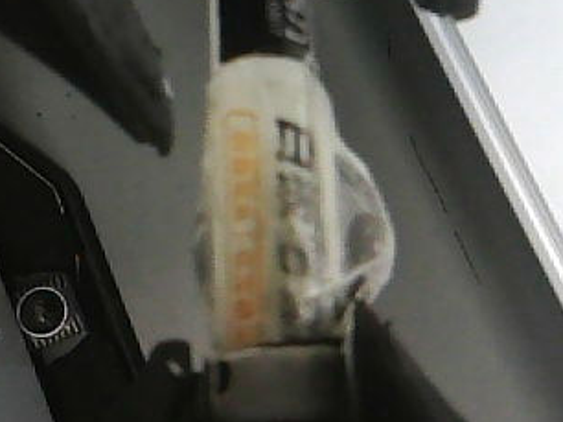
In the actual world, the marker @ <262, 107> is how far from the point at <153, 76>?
around 0.027 meters

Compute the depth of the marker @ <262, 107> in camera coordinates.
around 0.122 meters

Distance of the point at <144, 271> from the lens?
around 1.101 meters

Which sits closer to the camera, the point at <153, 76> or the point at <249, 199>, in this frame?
the point at <249, 199>

